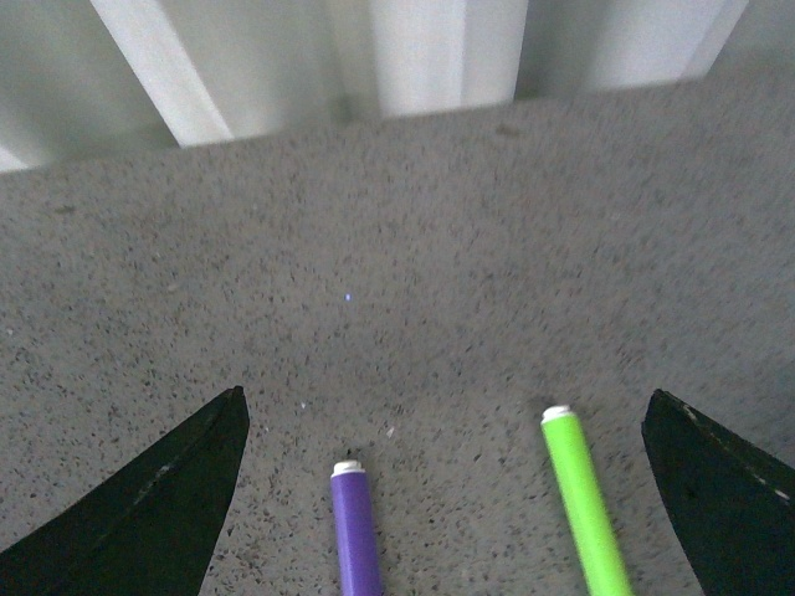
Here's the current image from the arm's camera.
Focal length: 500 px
<question>what is distance of the green marker located at <600, 559> to the camera
Measure in m. Leave out the unit.</question>
<answer>0.191</answer>
<question>Vertical offset of the green marker located at <600, 559> w.r.t. gripper axis, end-effector frame. Measure in m.</question>
<answer>down by 0.112</answer>
<question>how far is the purple pen located at <360, 576> away from the gripper tips
Measure in m. Leave out the unit.</question>
<answer>0.128</answer>
